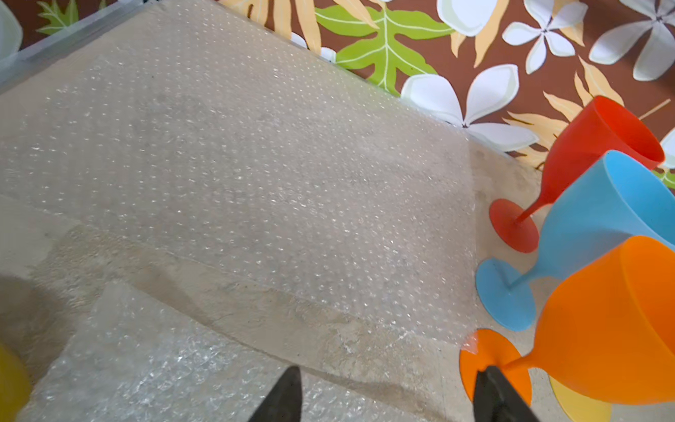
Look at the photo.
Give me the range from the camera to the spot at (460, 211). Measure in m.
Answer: 0.390
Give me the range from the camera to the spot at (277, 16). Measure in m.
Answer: 0.492
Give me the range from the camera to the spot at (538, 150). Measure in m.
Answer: 0.512
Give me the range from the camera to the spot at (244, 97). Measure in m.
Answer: 0.383
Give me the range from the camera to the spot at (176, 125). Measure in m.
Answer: 0.338
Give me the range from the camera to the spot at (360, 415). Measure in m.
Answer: 0.246
